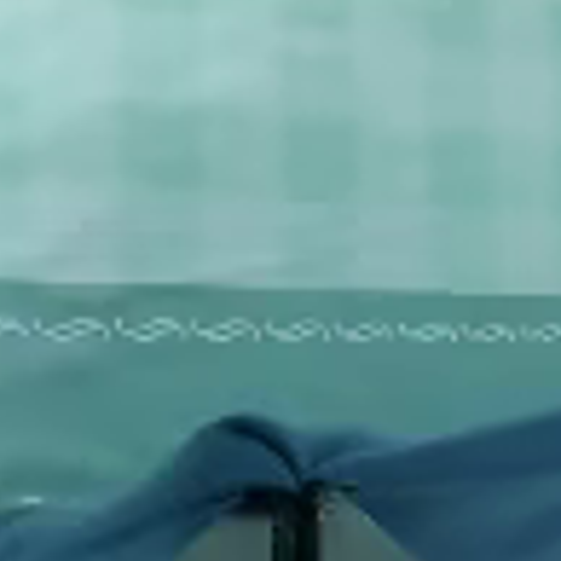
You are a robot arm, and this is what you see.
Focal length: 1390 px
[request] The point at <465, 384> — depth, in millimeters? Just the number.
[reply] 642
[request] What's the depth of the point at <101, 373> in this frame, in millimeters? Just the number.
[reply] 555
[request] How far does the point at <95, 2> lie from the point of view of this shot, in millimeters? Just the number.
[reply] 575
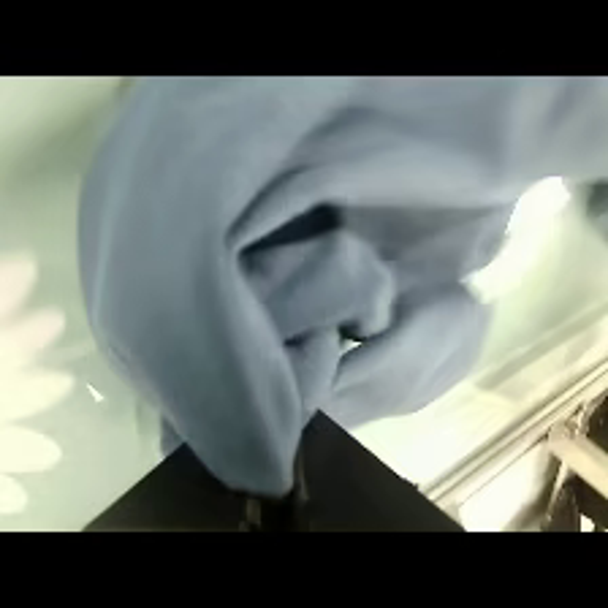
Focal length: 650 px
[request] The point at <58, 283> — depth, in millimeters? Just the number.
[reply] 199
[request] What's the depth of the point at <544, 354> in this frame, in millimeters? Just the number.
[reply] 484
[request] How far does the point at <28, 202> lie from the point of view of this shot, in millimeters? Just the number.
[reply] 180
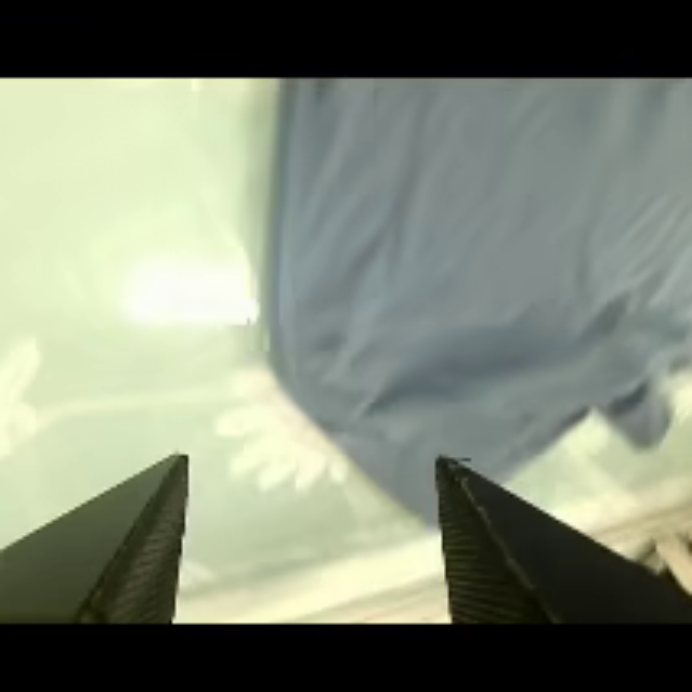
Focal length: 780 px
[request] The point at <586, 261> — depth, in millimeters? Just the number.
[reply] 339
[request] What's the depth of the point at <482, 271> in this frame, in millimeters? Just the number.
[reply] 302
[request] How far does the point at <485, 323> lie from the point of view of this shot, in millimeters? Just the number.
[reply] 326
